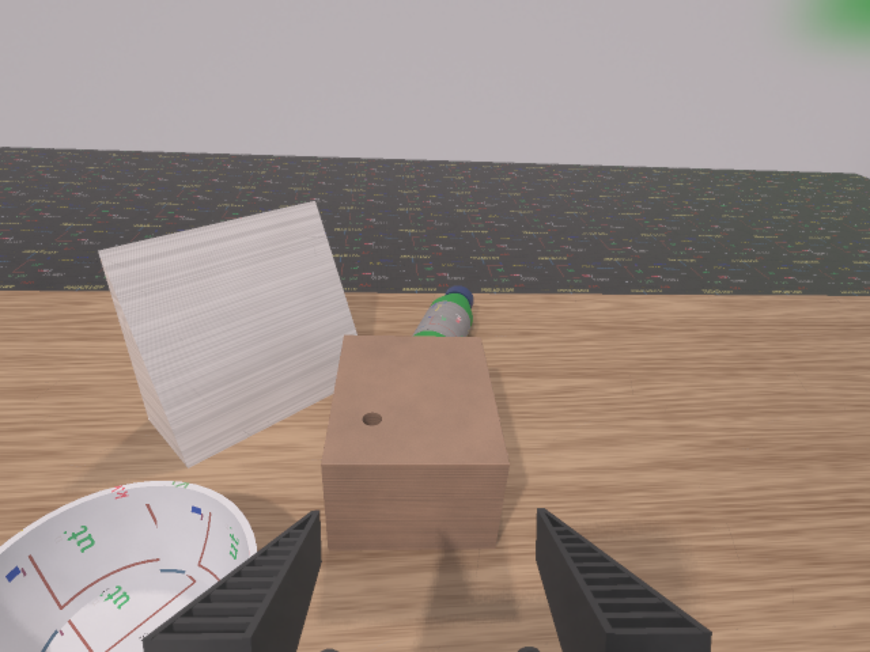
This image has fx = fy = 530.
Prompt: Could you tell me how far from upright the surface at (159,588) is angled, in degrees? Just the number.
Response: 90

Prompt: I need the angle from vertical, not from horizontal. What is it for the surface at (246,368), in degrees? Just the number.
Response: 26

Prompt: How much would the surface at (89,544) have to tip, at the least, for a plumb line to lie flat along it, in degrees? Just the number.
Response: 20

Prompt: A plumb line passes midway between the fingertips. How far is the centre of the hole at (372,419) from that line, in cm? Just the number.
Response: 13

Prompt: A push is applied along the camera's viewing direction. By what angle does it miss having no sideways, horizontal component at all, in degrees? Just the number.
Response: 59

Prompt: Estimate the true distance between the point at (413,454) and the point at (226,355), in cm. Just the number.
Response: 17

